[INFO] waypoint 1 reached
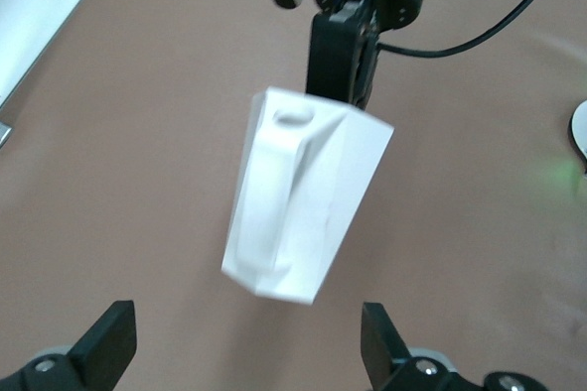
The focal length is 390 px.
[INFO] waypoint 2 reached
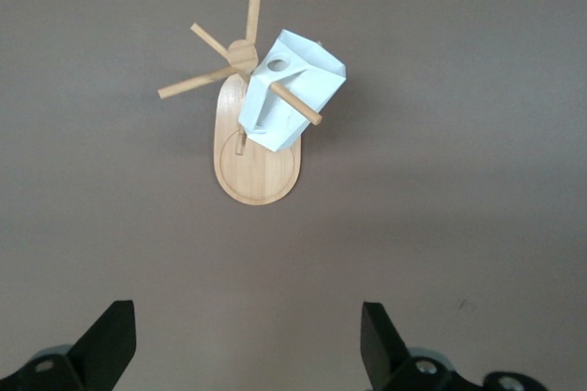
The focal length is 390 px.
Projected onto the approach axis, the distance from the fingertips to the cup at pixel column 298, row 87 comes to 8 in.
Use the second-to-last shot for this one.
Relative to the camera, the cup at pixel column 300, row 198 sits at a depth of 9 in.
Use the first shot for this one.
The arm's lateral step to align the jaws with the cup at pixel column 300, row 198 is 1 in right.
